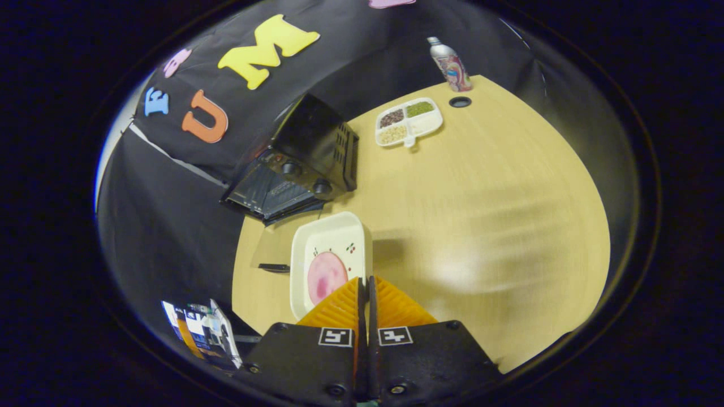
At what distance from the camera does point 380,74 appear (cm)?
About 42.5 centimeters

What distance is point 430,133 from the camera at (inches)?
About 12.5 inches

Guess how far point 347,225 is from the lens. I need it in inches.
About 7.4 inches

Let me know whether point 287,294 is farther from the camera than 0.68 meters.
No

